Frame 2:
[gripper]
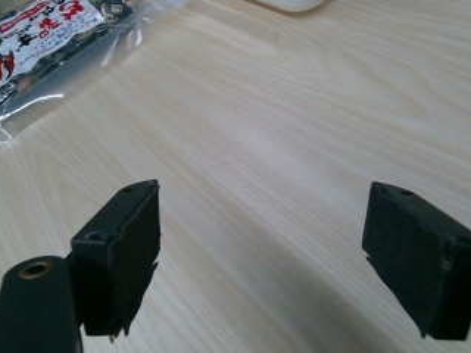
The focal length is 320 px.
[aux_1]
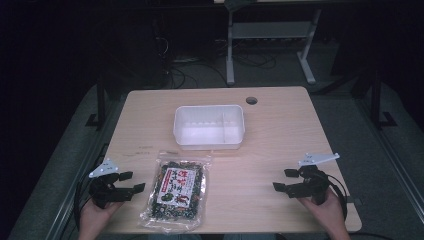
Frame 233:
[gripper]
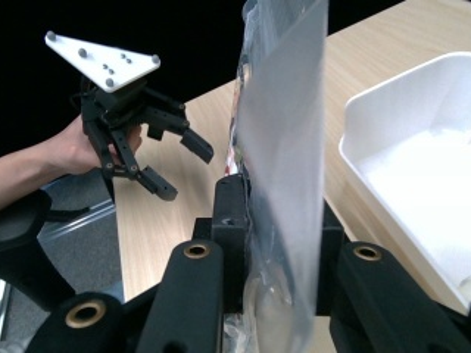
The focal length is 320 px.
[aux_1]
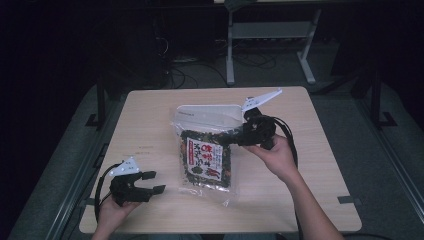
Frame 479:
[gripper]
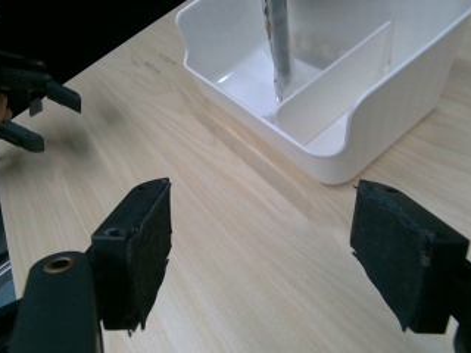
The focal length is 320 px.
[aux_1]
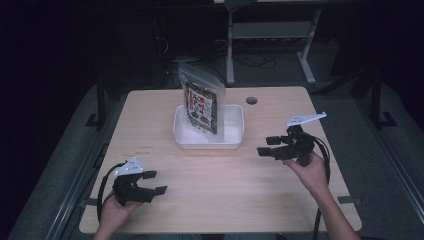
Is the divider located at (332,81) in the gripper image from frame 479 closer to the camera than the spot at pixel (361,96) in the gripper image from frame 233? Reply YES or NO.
YES
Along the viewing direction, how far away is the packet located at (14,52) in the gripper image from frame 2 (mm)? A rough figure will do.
278 millimeters
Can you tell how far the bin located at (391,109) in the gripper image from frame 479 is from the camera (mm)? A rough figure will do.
207 millimeters
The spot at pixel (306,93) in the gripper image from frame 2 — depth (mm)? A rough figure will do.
197 millimeters
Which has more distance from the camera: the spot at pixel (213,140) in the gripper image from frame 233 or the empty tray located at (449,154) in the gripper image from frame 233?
The spot at pixel (213,140) in the gripper image from frame 233
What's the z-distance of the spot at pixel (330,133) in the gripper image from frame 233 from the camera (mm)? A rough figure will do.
401 millimeters
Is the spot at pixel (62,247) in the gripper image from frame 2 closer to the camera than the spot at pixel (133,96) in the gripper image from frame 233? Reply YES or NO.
YES
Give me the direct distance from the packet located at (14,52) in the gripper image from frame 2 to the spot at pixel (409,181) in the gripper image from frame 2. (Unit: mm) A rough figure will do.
327 millimeters
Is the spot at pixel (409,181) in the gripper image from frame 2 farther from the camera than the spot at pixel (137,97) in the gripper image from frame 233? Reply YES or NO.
NO
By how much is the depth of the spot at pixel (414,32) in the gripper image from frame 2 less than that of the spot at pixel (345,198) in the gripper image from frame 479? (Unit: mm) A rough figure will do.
46 millimeters
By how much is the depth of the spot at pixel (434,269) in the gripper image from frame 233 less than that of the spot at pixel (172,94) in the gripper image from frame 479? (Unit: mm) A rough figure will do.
177 millimeters
